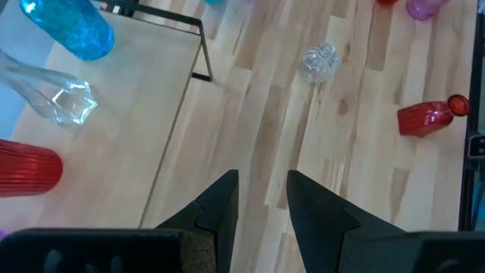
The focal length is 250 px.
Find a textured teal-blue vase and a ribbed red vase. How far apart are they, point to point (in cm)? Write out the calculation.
Textured teal-blue vase: pixel (70, 19), depth ≈ 26.9 cm
Ribbed red vase: pixel (31, 163), depth ≈ 26.3 cm
Difference in the image plane ≈ 16.3 cm
Depth difference = 26.9 - 26.3 = 0.6 cm
Total distance = √(difference in the image plane² + depth difference²) = √(16.3² + 0.6²) = 16.3 cm
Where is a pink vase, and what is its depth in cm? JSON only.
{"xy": [423, 10], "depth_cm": 52.0}
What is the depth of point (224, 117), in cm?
48.1
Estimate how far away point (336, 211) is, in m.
0.068
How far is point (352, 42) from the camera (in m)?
0.522
